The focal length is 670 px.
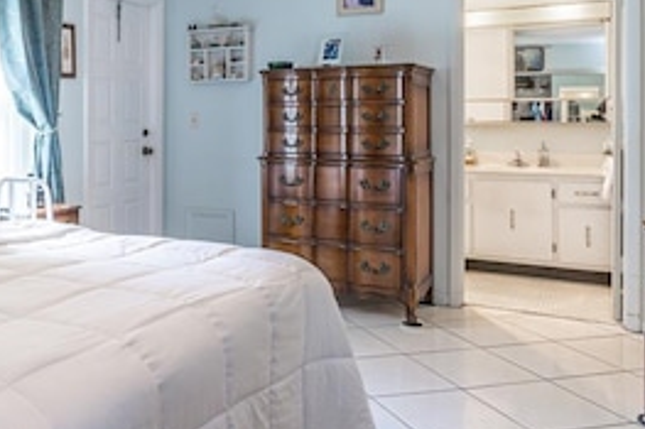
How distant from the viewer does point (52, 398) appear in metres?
1.16

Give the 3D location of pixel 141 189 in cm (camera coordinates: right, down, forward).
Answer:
(-141, -18, 504)

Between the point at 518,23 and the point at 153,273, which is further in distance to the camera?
the point at 518,23

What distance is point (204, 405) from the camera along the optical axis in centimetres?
157

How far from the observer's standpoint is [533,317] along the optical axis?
472 cm

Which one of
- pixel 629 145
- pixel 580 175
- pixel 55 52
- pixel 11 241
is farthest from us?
pixel 580 175

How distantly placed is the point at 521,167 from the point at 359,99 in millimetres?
2160

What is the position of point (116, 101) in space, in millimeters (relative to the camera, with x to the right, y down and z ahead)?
(-1503, -816, 4647)

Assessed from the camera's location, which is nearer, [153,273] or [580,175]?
[153,273]

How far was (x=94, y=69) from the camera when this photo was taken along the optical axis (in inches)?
170

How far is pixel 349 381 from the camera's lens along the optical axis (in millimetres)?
2325

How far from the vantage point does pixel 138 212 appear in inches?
198

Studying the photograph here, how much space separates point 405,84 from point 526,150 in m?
2.17

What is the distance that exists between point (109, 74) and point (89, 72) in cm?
28

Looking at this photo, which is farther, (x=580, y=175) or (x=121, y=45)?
(x=580, y=175)

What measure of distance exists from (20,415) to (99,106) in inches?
145

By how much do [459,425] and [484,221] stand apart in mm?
2970

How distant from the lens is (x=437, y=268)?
4796mm

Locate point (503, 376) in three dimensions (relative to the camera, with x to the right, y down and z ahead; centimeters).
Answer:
(78, 73, 364)

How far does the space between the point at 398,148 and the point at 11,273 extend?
9.12 ft

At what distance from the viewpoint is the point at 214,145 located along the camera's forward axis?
5.20 meters

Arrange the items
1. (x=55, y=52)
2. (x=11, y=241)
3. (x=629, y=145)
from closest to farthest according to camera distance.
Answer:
(x=11, y=241) < (x=55, y=52) < (x=629, y=145)

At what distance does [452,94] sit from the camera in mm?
4605
